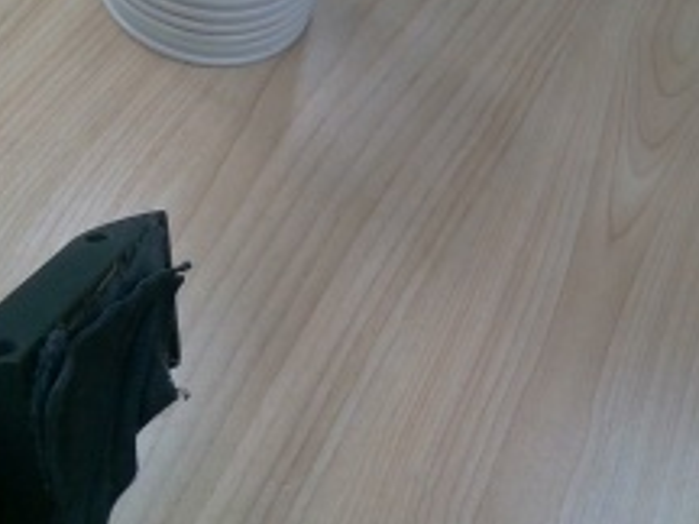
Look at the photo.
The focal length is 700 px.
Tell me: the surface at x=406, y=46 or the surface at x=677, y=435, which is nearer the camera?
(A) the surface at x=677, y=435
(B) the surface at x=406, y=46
(A) the surface at x=677, y=435
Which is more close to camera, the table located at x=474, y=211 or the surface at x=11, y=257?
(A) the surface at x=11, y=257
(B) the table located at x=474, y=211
(A) the surface at x=11, y=257
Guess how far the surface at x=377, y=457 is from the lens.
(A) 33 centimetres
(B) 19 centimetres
(B) 19 centimetres
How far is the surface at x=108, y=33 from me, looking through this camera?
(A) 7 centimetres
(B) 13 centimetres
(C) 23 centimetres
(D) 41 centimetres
(C) 23 centimetres
